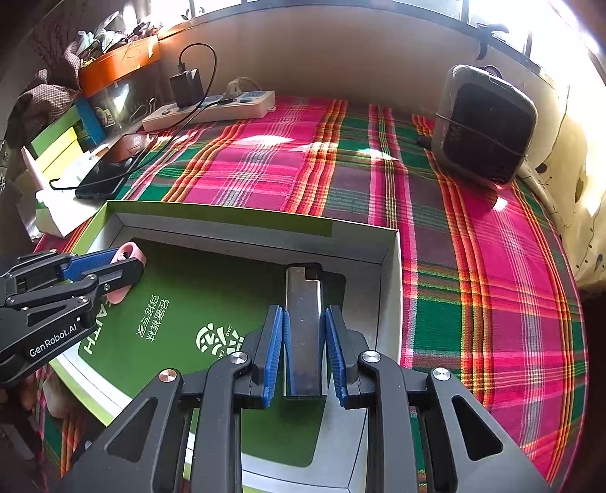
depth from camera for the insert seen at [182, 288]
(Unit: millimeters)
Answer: 144 millimeters or so.
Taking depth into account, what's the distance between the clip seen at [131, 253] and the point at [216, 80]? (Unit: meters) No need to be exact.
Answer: 0.47 meters or so.
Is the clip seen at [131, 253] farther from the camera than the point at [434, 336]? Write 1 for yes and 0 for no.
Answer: 1
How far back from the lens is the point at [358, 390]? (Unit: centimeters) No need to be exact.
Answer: Roughly 6 centimeters from the viewpoint.
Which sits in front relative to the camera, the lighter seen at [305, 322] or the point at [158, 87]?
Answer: The lighter seen at [305, 322] is closer to the camera.
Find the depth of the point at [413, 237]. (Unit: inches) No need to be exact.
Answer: 7 inches from the camera.
